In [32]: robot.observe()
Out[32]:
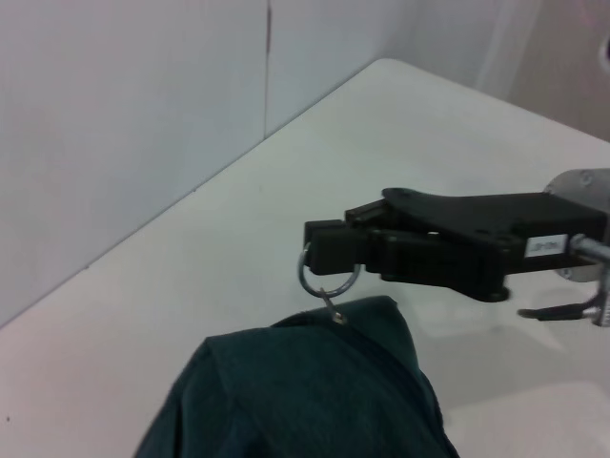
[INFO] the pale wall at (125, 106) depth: 17.3 inches
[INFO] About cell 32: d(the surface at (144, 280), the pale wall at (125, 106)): 5.6 inches
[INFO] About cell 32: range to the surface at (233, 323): 18.2 inches
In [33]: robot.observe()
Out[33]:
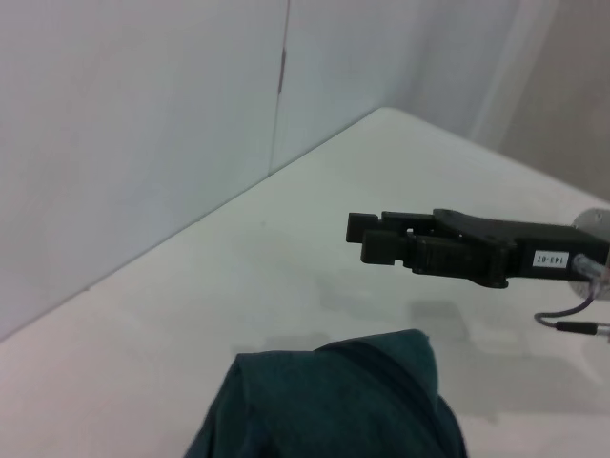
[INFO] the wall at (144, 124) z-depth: 17.6 inches
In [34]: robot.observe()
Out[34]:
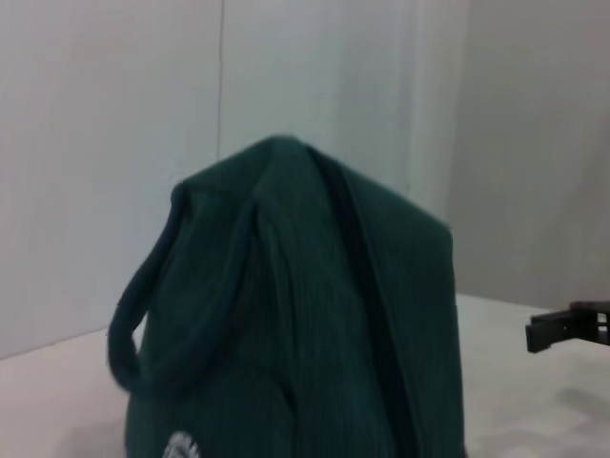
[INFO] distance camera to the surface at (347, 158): 39.8 inches
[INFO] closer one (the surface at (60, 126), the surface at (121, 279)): the surface at (60, 126)
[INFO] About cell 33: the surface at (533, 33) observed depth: 47.3 inches
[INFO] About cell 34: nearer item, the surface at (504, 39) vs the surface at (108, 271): the surface at (108, 271)
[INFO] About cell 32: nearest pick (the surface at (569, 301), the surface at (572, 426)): the surface at (572, 426)
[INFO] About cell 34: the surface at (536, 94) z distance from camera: 56.2 inches
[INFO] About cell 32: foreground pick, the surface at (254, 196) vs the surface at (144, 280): the surface at (144, 280)
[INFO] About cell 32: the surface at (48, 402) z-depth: 16.1 inches
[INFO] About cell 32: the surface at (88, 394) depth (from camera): 16.3 inches
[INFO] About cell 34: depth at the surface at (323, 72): 35.5 inches
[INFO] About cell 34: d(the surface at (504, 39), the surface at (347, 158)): 27.5 inches
